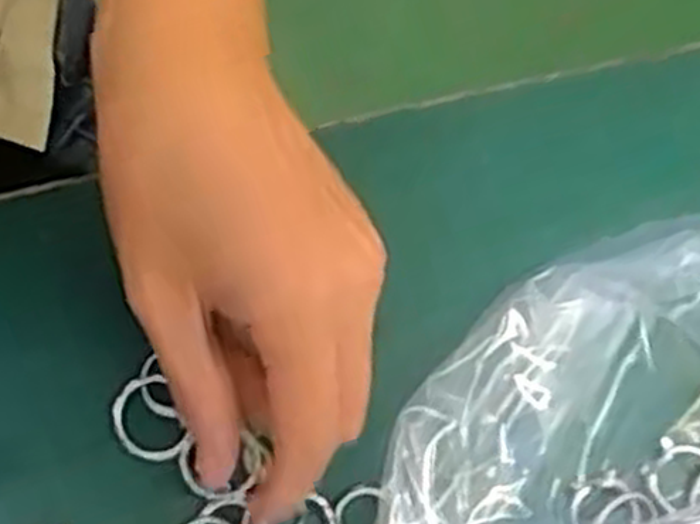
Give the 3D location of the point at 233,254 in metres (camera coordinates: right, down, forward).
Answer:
(-0.029, -0.002, 0.260)

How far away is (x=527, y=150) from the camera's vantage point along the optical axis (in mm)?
353

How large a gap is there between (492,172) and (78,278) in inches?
5.42

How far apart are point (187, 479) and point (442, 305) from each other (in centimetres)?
9.7

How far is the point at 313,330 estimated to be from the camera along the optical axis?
10.38 inches

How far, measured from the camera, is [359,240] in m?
0.272

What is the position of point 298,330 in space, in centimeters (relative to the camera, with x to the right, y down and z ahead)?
(-1.3, 1.7, 26.3)

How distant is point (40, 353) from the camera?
32.6 cm

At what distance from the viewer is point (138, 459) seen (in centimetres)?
31.3

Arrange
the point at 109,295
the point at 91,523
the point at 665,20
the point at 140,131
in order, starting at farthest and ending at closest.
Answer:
1. the point at 665,20
2. the point at 109,295
3. the point at 91,523
4. the point at 140,131

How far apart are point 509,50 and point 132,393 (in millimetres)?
928

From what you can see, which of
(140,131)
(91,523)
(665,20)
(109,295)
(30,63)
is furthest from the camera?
(665,20)

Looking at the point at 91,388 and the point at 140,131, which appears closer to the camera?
the point at 140,131

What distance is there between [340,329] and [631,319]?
0.358ft

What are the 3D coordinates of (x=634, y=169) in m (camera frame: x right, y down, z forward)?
(0.093, -0.030, 0.359)

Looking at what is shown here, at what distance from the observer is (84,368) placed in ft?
1.065

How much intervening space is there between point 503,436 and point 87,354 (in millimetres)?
129

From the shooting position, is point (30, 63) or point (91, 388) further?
point (30, 63)

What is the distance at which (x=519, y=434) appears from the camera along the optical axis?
1.019 ft

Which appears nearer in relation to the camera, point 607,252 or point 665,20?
point 607,252

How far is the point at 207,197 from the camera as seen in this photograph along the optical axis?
0.260 metres

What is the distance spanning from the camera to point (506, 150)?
1.158 feet

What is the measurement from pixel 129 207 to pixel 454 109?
13.2 cm
